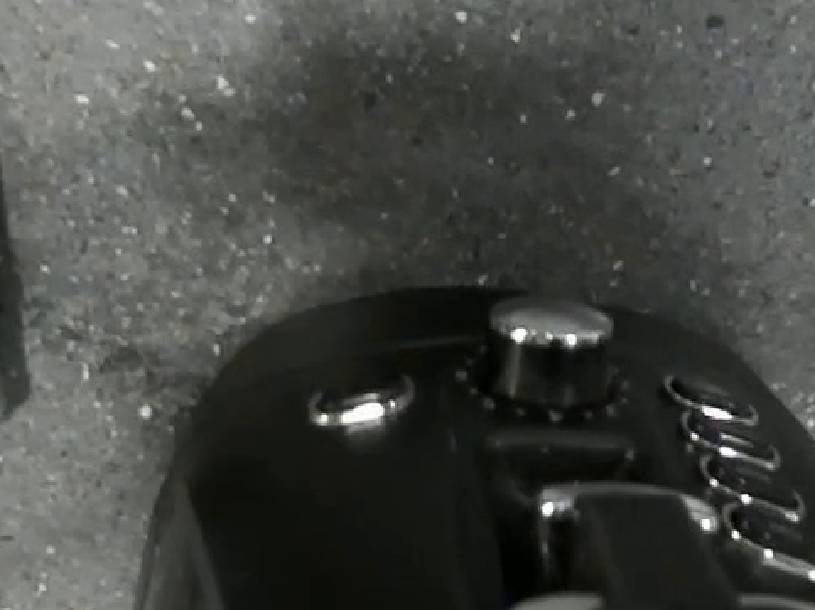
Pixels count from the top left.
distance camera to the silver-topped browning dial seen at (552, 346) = 22.9 centimetres
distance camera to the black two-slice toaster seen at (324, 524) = 21.2 centimetres
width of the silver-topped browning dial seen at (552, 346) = 2.2 centimetres
